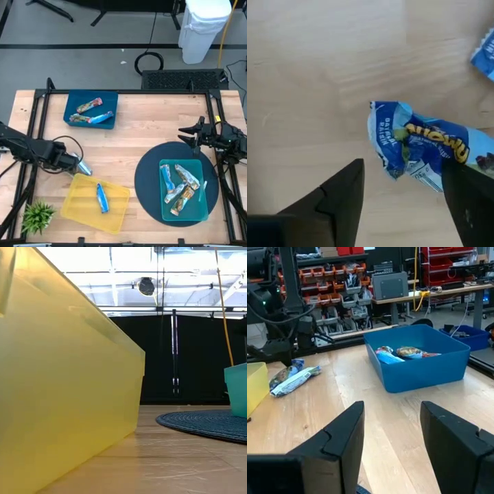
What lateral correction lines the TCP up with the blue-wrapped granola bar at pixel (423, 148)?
0.9 cm to the right.
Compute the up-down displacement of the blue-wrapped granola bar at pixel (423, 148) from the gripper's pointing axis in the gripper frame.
1.2 cm up.
